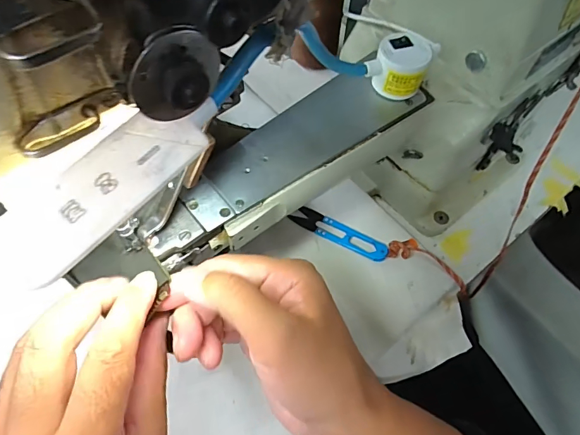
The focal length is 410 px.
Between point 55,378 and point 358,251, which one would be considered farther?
point 358,251

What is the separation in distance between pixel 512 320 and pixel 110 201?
26.50 inches

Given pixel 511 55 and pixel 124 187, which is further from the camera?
pixel 511 55

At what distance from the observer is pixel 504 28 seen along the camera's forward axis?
0.873ft

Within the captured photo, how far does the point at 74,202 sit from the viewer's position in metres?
0.126

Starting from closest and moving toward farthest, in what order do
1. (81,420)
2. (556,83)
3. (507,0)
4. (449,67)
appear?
(81,420), (507,0), (449,67), (556,83)

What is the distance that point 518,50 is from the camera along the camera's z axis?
270mm

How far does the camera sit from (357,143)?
0.287 metres

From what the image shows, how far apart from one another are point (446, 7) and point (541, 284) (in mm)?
470

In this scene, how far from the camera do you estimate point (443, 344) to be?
382 mm

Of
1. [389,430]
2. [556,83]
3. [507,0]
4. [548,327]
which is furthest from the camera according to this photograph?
[548,327]

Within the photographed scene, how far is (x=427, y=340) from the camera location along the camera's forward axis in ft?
1.233

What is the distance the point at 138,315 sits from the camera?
0.660ft

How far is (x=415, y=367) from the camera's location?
0.373m

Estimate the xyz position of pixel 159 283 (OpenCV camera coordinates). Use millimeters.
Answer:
(-71, 36, 222)

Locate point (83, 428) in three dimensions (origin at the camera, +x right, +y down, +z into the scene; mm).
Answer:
(-83, 85, 165)

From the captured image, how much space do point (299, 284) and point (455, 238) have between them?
253 millimetres

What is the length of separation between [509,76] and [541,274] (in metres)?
0.429

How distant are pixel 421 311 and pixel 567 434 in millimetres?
531

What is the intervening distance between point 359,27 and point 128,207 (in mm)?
293

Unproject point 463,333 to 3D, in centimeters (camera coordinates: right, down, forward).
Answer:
(16.6, 11.1, 39.3)

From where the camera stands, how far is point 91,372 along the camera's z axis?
0.178 m

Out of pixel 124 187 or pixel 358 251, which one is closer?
pixel 124 187
